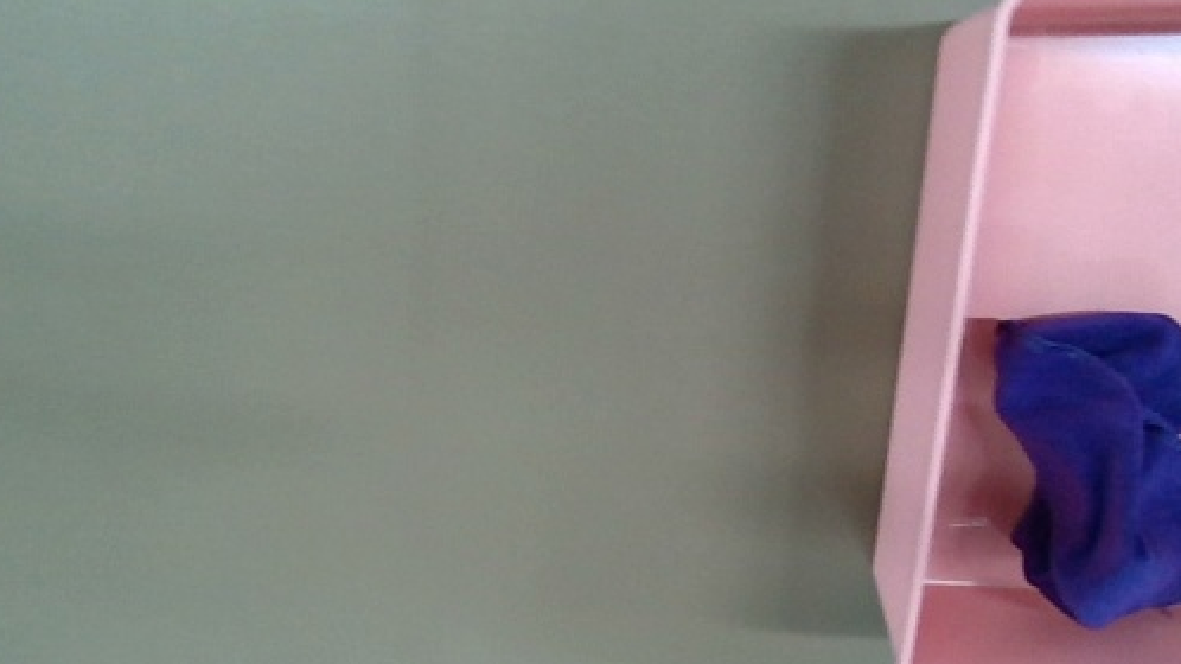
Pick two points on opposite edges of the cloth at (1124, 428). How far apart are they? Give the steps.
Physical size ≈ 14.8 cm
Edge pixels: (1108, 314), (1149, 608)
Size in pixels = sqrt((1149 - 1108)^2 + (608 - 314)^2) = 297 px
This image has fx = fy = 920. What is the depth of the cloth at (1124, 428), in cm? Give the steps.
Depth = focal length * physical size / size in pixels = 920 * 14.8 / 297 = 45.8 cm
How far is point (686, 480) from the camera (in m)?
0.524
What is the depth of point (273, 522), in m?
0.562
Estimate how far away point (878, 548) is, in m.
0.518
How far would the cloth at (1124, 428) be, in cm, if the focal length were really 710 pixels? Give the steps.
Depth = focal length * physical size / size in pixels = 710 * 14.8 / 297 = 35.4 cm
